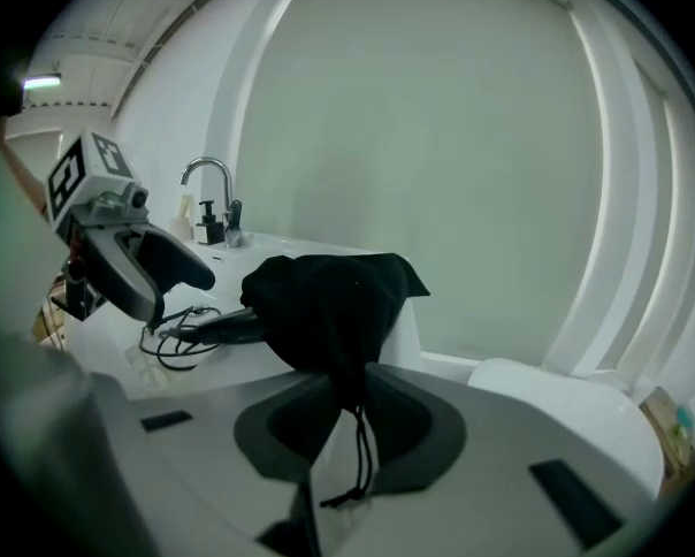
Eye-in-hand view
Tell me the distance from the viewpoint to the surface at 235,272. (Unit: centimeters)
Somewhere near 43.1 centimeters.
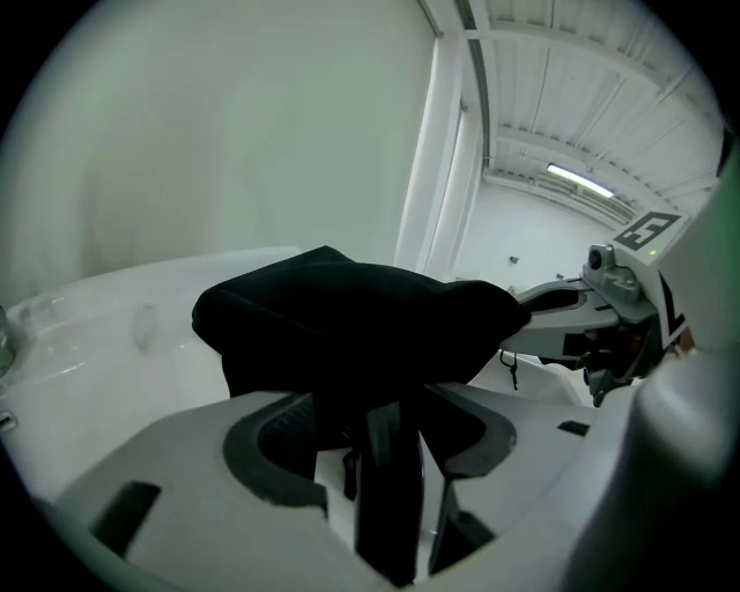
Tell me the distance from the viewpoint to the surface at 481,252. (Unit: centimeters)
Somewhere near 318.6 centimeters.
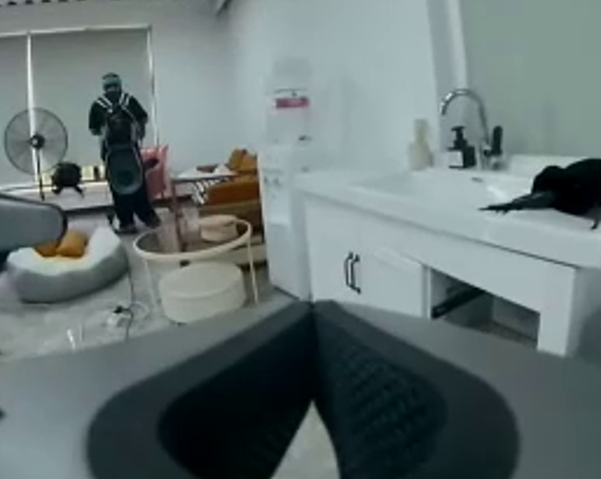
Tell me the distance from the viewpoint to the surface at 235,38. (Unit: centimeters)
Somewhere near 379.8 centimeters.
